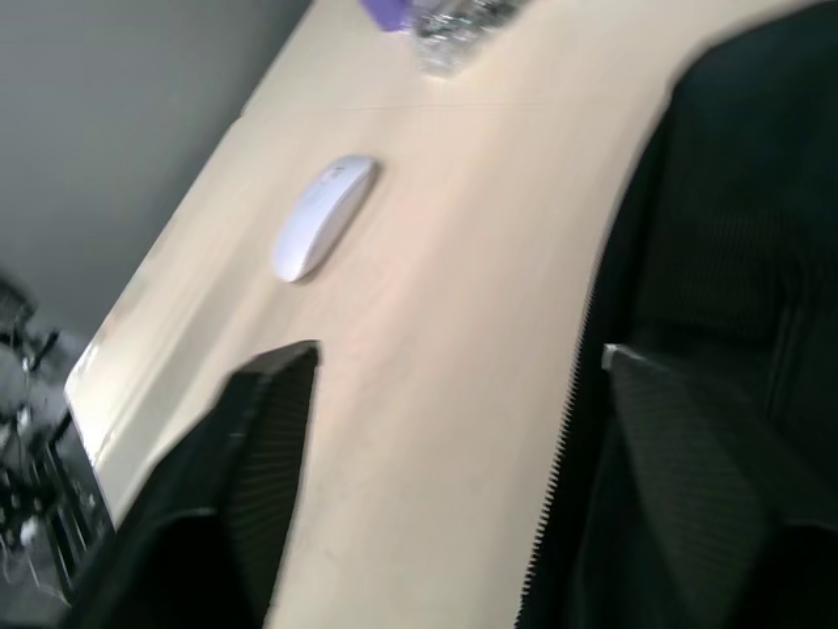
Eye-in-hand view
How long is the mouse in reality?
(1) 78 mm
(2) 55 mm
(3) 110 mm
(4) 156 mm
3

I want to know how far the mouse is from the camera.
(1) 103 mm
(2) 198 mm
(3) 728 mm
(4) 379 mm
4

